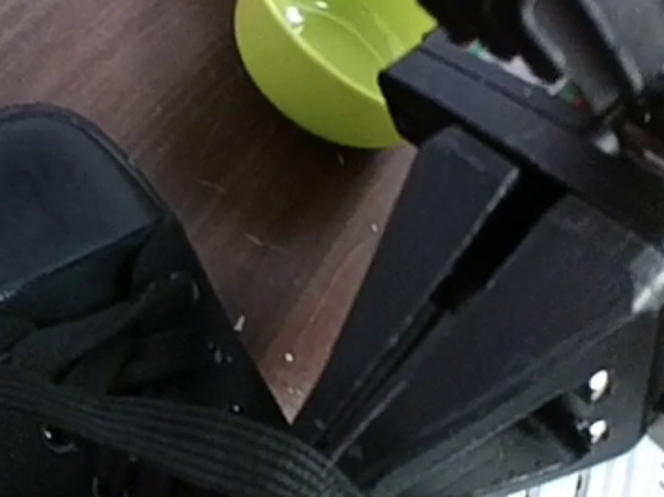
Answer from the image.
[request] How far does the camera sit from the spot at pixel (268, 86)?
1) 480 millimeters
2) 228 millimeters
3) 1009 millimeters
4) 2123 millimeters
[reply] 2) 228 millimeters
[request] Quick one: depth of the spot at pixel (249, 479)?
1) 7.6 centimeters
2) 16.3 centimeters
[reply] 1) 7.6 centimeters
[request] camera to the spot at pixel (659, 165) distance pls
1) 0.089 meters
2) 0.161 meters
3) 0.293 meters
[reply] 1) 0.089 meters
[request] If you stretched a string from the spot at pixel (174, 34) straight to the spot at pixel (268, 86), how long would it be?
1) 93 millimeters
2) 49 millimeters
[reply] 2) 49 millimeters
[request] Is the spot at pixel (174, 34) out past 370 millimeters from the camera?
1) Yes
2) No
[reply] 2) No
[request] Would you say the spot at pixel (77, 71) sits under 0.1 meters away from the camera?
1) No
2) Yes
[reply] 1) No
